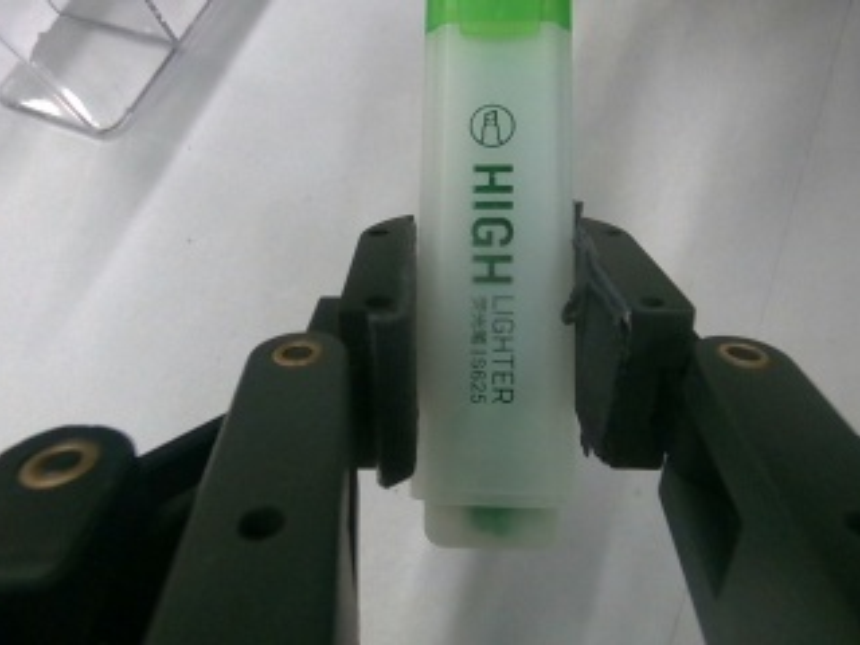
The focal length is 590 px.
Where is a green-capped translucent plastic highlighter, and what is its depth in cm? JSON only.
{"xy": [493, 245], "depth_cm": 8.2}
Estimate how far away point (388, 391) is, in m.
0.074
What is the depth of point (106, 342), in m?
0.170
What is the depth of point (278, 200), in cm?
18.1
